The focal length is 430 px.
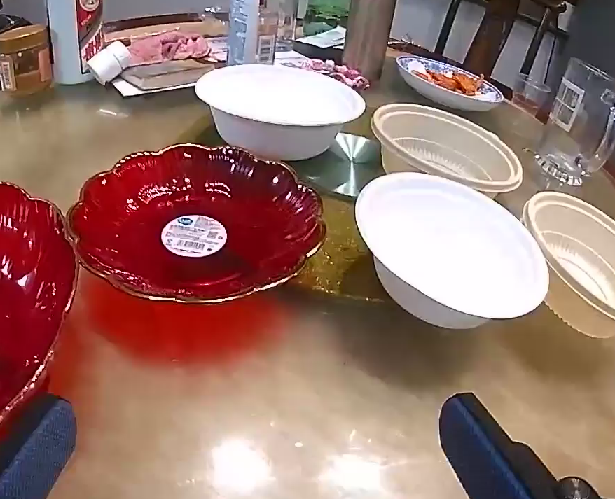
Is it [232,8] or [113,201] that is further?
[232,8]

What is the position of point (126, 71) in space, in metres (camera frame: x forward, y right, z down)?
(0.484, -0.224, -0.232)

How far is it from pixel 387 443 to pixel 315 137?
239 millimetres

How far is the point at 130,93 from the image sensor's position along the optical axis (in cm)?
45.6

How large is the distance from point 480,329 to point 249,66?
331mm

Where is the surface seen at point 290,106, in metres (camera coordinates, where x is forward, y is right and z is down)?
(0.428, -0.015, -0.147)

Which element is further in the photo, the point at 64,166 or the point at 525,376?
the point at 64,166

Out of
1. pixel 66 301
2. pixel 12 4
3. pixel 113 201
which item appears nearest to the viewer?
pixel 66 301

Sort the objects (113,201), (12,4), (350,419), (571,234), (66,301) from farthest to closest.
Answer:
(12,4) > (571,234) > (113,201) > (350,419) > (66,301)

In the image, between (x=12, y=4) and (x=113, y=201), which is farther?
(x=12, y=4)

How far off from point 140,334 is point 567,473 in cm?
30.5

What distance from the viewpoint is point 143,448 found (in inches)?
7.92

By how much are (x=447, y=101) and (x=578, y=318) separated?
16.21 inches

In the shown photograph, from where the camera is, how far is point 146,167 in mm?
300

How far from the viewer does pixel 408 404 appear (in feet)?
0.831

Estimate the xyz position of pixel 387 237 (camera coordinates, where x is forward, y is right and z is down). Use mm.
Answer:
(283, 53, -8)

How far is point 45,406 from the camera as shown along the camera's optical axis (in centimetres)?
8.6

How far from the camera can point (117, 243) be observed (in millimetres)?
258

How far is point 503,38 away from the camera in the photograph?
125.9 centimetres

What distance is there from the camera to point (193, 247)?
10.73 inches

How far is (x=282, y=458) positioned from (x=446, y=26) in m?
1.617

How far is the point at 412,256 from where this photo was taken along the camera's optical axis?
11.65 inches

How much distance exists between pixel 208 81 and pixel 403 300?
0.274 metres
